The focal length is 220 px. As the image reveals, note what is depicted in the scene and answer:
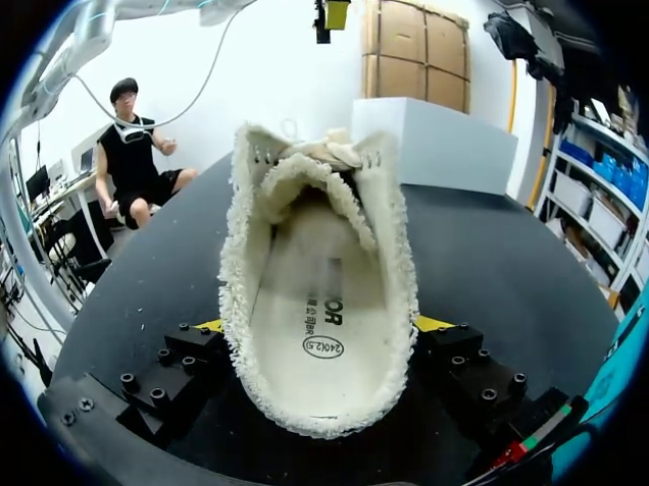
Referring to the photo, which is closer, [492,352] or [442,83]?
[492,352]

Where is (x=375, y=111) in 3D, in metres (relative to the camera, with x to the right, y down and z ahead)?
(0.106, -0.274, 0.380)

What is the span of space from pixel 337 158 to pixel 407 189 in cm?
19.2

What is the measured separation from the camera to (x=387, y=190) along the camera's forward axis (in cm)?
9.6

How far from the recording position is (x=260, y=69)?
106.8 centimetres

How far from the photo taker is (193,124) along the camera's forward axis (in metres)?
1.249

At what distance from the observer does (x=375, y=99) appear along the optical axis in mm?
368

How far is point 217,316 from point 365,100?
52.4 cm

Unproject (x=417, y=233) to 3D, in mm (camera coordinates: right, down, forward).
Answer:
(96, -9, 207)

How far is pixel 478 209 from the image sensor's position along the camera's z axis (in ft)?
0.888

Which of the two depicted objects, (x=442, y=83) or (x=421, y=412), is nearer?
(x=421, y=412)

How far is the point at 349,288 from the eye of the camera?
0.114 meters

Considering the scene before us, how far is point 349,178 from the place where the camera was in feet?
0.531

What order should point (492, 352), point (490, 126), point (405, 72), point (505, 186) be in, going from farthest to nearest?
point (405, 72)
point (505, 186)
point (490, 126)
point (492, 352)

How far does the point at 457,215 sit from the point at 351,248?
19.8cm

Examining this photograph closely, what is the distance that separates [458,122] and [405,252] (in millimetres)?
330

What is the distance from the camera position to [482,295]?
0.448 feet
